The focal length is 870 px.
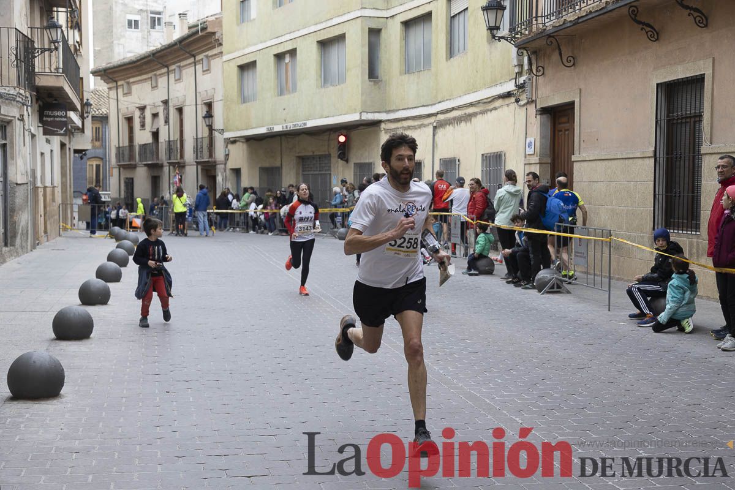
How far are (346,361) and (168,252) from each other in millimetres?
14884

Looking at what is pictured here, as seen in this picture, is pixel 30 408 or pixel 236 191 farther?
pixel 236 191

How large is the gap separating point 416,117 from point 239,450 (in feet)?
69.4

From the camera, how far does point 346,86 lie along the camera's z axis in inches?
1095

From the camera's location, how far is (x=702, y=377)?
7410 mm

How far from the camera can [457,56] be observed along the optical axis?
74.3ft

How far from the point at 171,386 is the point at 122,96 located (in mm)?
46673

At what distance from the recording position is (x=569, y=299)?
41.1ft

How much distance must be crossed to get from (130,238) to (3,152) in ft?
18.5

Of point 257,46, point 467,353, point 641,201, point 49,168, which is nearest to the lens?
point 467,353

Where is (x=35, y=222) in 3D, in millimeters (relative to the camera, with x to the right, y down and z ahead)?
(-8785, -591, 23062)

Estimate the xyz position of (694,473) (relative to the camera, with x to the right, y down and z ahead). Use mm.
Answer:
(1834, 1282, 4887)

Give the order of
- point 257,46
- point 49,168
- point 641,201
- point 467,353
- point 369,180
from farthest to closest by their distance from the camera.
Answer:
point 257,46 > point 49,168 > point 369,180 > point 641,201 > point 467,353

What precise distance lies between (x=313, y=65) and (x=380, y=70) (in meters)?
3.08

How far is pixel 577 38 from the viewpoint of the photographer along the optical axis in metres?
16.1

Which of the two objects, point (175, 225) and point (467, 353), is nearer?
point (467, 353)

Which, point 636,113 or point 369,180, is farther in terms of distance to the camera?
point 369,180

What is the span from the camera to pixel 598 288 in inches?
525

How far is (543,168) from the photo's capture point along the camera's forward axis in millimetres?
17953

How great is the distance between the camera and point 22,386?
6.52 meters

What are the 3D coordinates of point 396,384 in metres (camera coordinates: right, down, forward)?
(0.24, 1.14, 7.13)

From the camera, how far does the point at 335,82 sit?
28.9 meters

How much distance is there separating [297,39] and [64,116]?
922 centimetres
